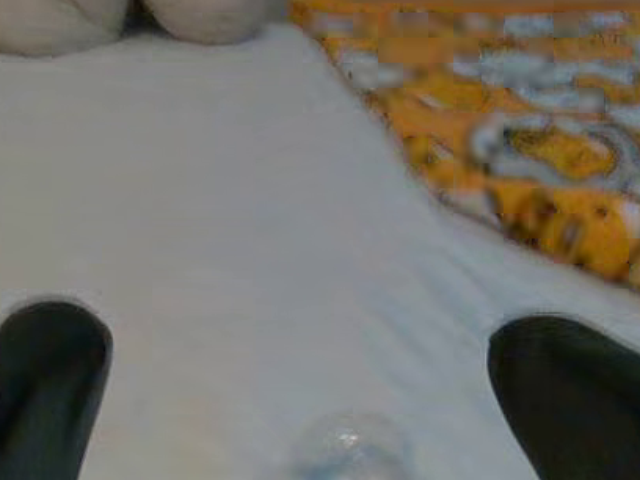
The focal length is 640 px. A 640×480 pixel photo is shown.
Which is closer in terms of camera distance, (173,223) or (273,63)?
(173,223)

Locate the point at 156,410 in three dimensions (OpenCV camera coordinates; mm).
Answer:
(-92, 96, 347)

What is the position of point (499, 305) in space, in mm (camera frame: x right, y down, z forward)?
(123, 46, 451)

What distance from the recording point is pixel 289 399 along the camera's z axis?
1.186 feet

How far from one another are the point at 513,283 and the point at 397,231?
4.11 inches

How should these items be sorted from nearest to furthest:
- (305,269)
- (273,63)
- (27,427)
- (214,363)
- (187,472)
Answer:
(27,427) < (187,472) < (214,363) < (305,269) < (273,63)

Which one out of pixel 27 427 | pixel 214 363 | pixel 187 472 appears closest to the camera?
pixel 27 427

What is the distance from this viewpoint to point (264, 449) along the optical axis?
1.078 ft

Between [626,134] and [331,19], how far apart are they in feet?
1.758

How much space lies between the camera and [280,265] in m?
0.485

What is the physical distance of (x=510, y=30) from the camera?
1068mm

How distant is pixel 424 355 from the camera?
15.81 inches

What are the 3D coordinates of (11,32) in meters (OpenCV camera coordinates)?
(-0.448, -0.303, 0.916)

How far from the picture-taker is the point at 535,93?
0.826 meters

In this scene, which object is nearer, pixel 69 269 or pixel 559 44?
pixel 69 269

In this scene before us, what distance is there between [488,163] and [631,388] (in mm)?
566

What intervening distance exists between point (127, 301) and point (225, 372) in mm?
103

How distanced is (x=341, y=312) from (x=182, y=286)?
0.116m

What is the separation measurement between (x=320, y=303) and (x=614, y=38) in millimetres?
833

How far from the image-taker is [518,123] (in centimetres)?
72.5

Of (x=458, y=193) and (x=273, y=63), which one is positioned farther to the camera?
(x=273, y=63)

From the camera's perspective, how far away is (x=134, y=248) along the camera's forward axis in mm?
498

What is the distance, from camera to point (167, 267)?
1.568 feet
